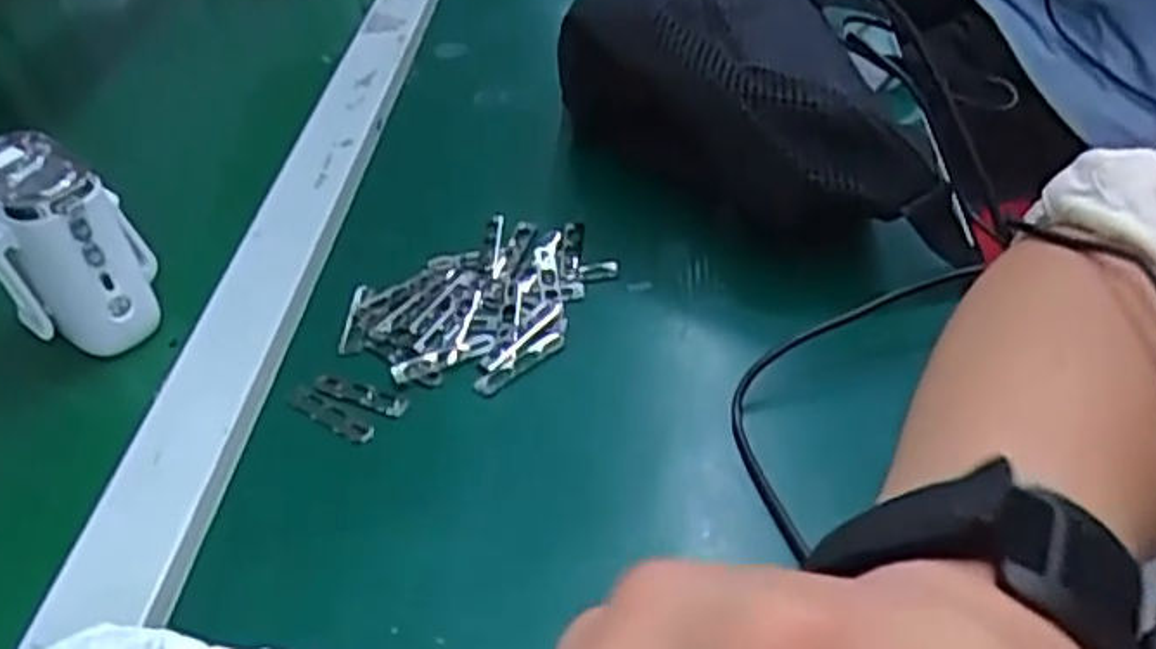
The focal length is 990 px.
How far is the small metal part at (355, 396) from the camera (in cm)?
39.6
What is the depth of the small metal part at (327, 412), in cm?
39.0
